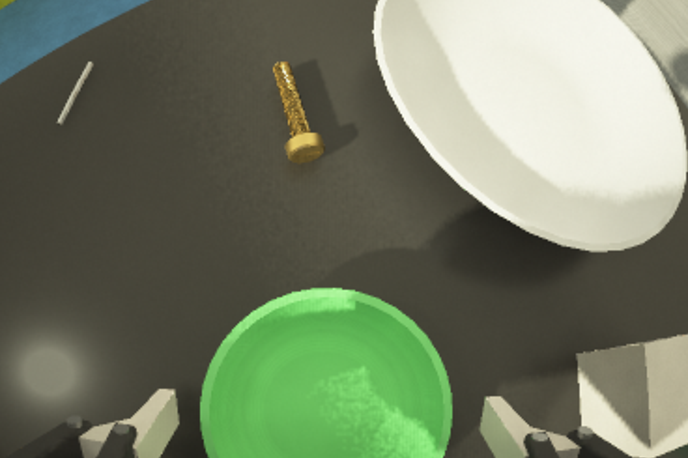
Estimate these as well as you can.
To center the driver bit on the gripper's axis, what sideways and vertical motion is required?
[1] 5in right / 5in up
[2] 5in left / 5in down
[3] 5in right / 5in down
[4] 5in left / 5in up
4
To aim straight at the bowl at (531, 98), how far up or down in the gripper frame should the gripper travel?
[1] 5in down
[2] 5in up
2
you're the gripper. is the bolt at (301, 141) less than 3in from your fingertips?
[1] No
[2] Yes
1
